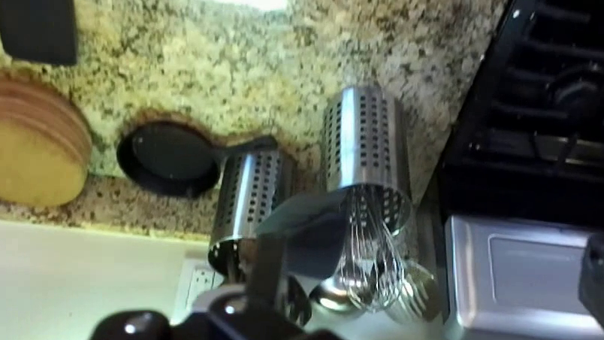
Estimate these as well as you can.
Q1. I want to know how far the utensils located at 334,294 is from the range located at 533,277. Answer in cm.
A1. 27.8 centimeters.

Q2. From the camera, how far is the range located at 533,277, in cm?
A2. 73.5 centimeters.

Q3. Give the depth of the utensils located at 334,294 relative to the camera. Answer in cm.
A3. 70.8 centimeters.

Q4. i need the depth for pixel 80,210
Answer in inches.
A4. 35.5 inches.

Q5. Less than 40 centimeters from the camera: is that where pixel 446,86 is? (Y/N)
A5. N.

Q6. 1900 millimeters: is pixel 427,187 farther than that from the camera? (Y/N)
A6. N.

